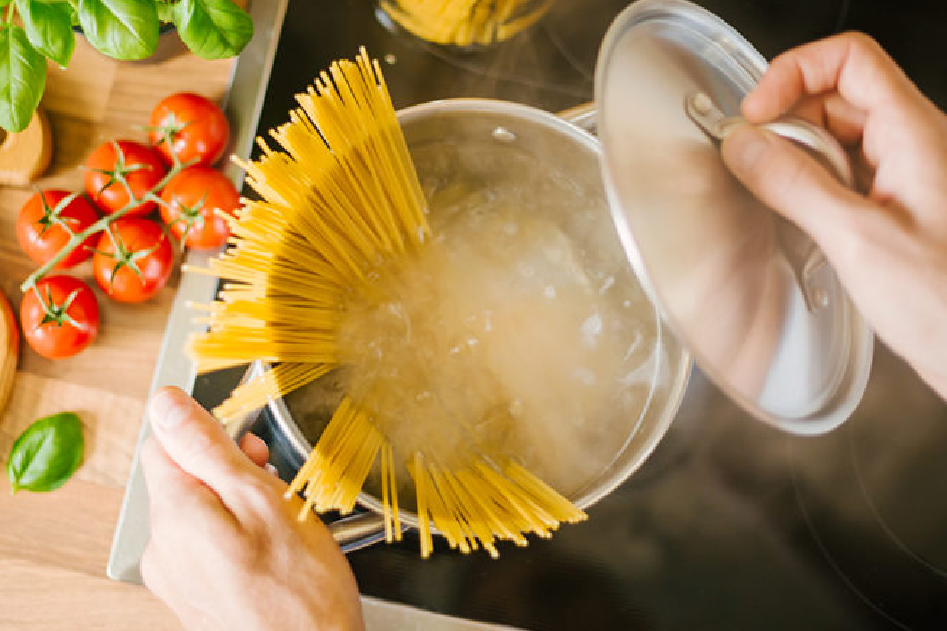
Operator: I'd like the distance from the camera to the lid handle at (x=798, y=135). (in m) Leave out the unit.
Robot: 0.438
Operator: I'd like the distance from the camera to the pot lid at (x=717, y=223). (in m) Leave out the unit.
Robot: 0.437
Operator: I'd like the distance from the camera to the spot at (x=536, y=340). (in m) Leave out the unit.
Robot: 0.544
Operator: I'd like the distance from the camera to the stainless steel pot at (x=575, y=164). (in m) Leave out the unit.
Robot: 0.536
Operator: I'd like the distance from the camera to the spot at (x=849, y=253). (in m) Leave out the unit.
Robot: 0.443
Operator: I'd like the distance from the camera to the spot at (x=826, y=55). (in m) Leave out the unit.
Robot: 0.503
